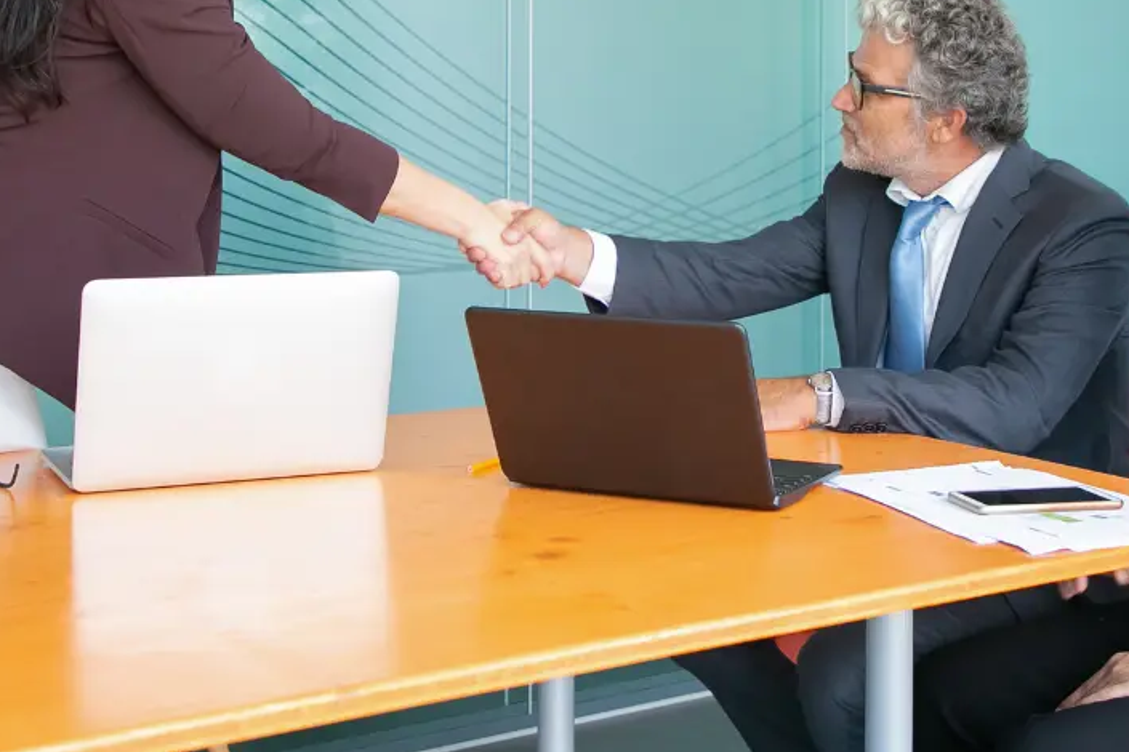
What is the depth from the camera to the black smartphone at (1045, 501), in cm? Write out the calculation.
Edges: (955, 504), (1119, 500)
Physical size across the line of sight ≈ 16.7 cm
Size in the image = sqrt((1119 - 955)^2 + (504 - 500)^2) = 164 px
Focal length ≈ 1770 px
Depth = focal length * physical size / size in the image = 1770 * 16.7 / 164 = 180.2 cm
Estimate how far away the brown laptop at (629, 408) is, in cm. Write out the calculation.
Edges: (495, 441), (838, 467)
Physical size across the line of sight ≈ 35.7 cm
Size in the image = sqrt((838 - 495)^2 + (467 - 441)^2) = 344 px
Depth = focal length * physical size / size in the image = 1770 * 35.7 / 344 = 183.7 cm
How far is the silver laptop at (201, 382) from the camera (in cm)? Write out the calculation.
Edges: (77, 384), (393, 373)
Physical size across the line of sight ≈ 33.8 cm
Size in the image = sqrt((393 - 77)^2 + (384 - 373)^2) = 316 px
Depth = focal length * physical size / size in the image = 1770 * 33.8 / 316 = 189.3 cm
